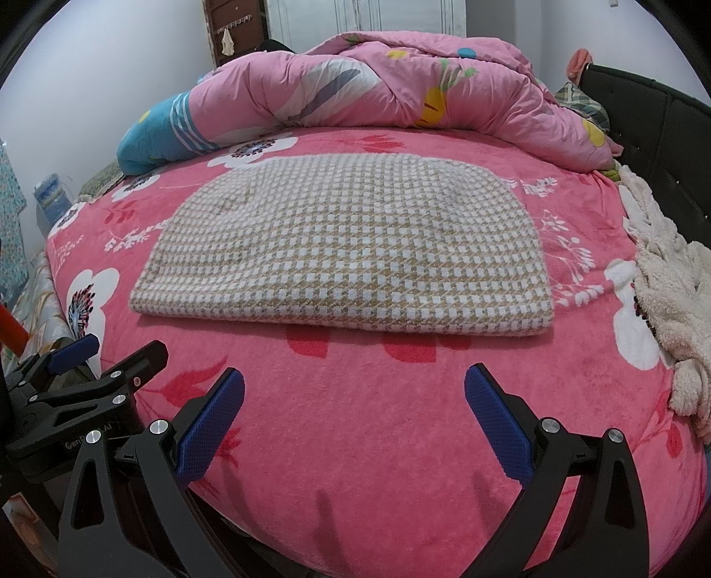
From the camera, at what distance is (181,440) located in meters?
0.06

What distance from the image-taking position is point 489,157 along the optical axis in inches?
18.47

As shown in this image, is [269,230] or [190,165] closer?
[269,230]

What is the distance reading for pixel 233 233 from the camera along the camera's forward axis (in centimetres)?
27.1

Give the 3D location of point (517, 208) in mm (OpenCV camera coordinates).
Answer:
(186, -96, 258)

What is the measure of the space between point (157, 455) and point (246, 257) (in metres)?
0.23

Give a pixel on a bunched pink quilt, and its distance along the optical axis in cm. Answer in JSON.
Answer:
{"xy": [400, 94], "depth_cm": 52.6}

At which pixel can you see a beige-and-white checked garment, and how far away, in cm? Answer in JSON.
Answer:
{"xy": [346, 254], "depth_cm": 23.2}

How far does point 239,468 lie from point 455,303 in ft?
0.69

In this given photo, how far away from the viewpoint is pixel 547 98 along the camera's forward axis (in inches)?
17.59

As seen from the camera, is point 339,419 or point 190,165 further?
point 190,165

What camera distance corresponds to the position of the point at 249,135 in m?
0.67

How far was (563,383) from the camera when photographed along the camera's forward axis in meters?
0.17

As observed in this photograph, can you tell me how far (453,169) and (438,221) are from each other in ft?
0.40

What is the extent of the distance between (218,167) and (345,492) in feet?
2.25

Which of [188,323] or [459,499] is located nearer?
[459,499]

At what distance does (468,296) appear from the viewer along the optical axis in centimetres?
21.4

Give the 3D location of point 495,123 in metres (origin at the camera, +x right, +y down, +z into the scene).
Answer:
(0.362, -0.432, 0.524)

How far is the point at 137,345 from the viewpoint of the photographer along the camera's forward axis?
0.23 metres

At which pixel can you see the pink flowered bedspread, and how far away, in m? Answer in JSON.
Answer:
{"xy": [355, 400], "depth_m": 0.190}

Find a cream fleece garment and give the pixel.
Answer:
(666, 289)
